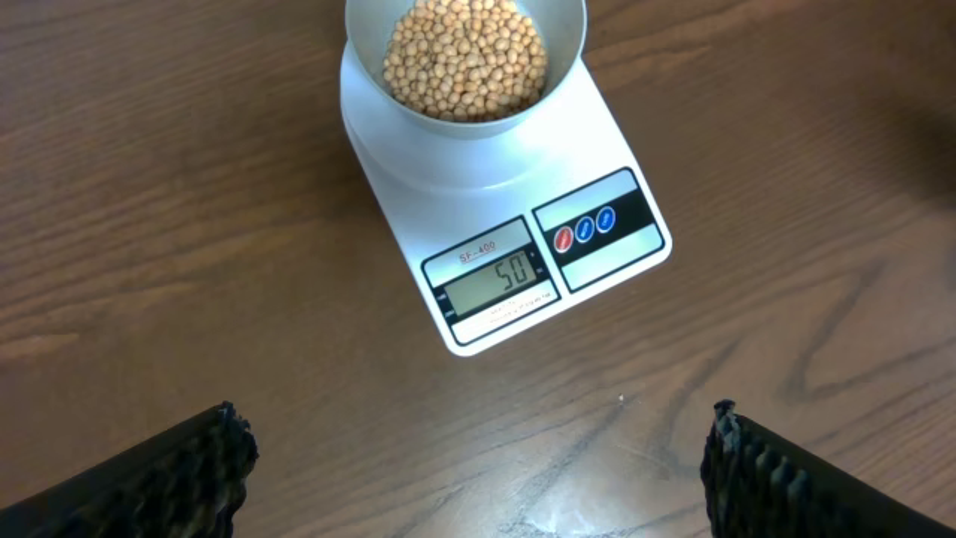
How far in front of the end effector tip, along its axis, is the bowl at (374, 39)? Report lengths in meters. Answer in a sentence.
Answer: Along where the gripper points, the separation between its tips and the bowl at (374, 39) is 0.213 meters.
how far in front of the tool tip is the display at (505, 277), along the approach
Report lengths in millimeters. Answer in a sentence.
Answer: To be level with the display at (505, 277), the gripper must still advance 184 millimeters.
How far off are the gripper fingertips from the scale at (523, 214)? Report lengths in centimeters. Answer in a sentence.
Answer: The gap between the jaw tips and the scale at (523, 214) is about 20.6 centimeters.
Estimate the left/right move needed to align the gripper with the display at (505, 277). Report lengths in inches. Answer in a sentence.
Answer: Lining my fingers up with the display at (505, 277) takes a sideways move of 0.6 inches right.
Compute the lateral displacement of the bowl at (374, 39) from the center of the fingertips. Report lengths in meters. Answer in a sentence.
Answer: The horizontal offset in the image from the tool tip to the bowl at (374, 39) is 0.057 meters left.
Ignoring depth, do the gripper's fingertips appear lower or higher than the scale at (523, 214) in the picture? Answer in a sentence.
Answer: In the picture, the gripper's fingertips appear lower than the scale at (523, 214).
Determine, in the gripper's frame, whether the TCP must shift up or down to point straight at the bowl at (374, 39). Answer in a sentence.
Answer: In the gripper frame, pointing straight at the bowl at (374, 39) requires the gripper to move up.
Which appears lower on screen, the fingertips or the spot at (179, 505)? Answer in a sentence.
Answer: In the picture, the spot at (179, 505) appears lower than the fingertips.
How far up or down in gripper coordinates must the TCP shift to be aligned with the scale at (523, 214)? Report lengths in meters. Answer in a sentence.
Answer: The gripper's vertical error to the scale at (523, 214), expressed in its own frame, is 0.025 meters down.
